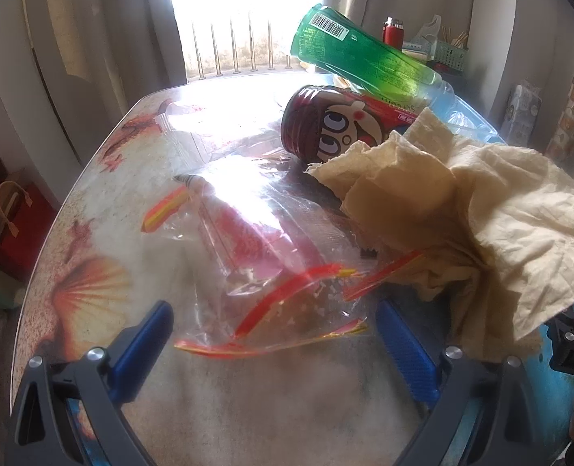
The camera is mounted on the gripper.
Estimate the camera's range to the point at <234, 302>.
Its depth is about 9.5 centimeters.

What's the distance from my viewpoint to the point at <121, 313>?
11.9 centimeters or so.

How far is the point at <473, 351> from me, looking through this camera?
Around 9.0 centimeters.

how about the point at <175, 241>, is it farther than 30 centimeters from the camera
No

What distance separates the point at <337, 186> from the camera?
Roughly 12.6 centimeters from the viewpoint.

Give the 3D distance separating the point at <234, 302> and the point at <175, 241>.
~7.9 centimeters

